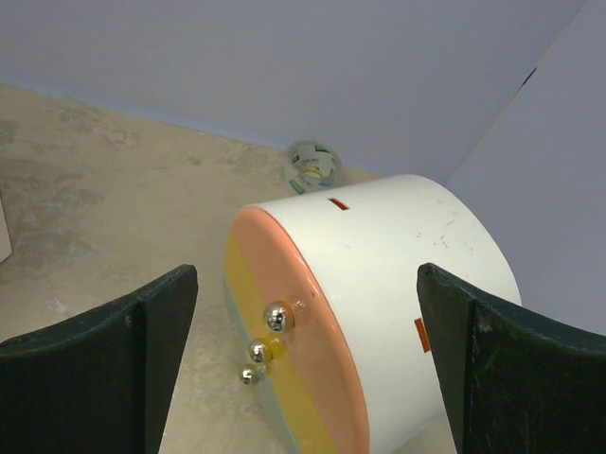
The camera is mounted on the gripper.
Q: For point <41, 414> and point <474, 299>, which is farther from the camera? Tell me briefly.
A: Probably point <474, 299>.
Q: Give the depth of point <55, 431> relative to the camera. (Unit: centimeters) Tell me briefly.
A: Depth: 7 cm.
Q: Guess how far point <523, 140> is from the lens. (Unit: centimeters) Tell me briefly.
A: Roughly 52 cm from the viewpoint.
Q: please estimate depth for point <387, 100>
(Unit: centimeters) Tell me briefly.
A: I'd say 59 cm.
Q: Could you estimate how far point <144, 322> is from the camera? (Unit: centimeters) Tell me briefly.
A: Maybe 10 cm.
